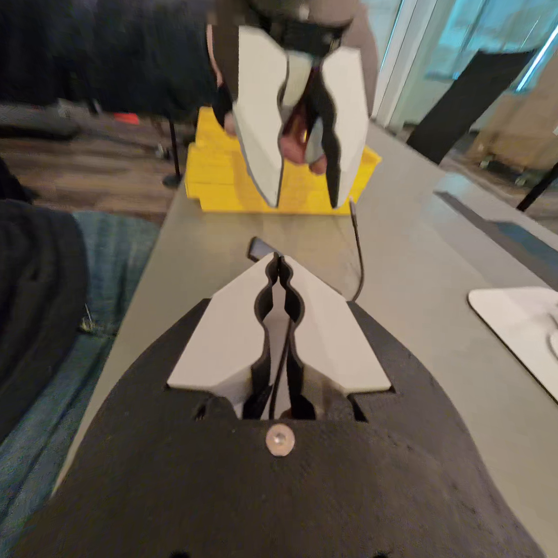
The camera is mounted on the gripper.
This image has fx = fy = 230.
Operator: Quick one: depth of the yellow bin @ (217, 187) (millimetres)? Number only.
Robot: 351
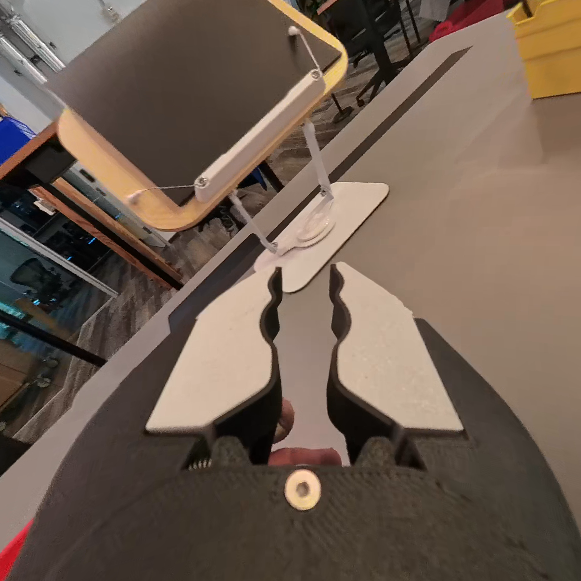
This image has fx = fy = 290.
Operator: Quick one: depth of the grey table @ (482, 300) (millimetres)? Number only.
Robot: 237
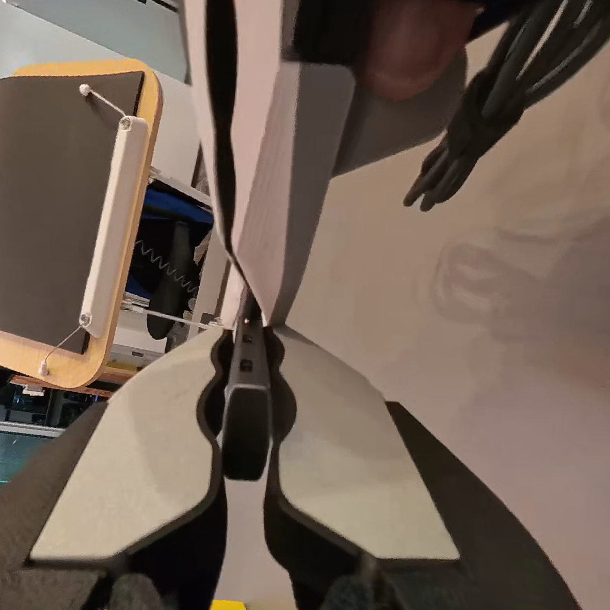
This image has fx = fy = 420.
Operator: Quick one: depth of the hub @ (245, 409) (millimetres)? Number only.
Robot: 80
